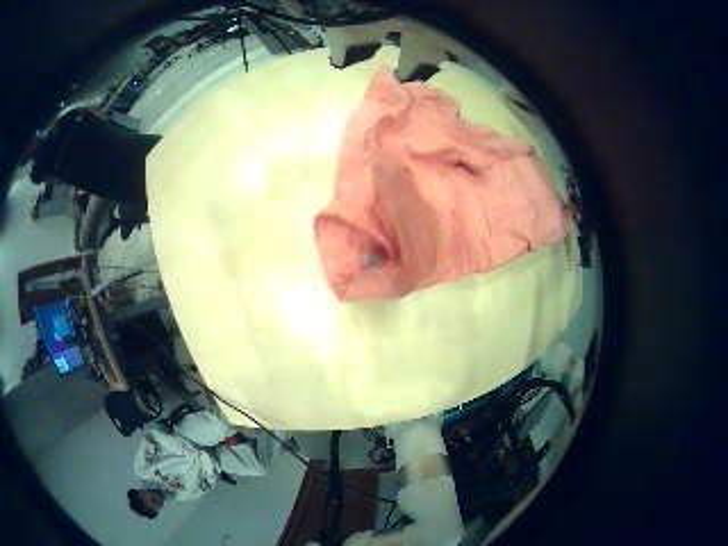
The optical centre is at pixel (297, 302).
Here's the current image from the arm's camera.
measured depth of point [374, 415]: 0.249m
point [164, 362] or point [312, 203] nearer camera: point [312, 203]
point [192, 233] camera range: 0.263m
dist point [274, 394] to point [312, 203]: 0.324m
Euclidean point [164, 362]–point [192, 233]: 2.038m
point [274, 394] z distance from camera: 0.297m
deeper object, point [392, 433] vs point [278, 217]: point [392, 433]
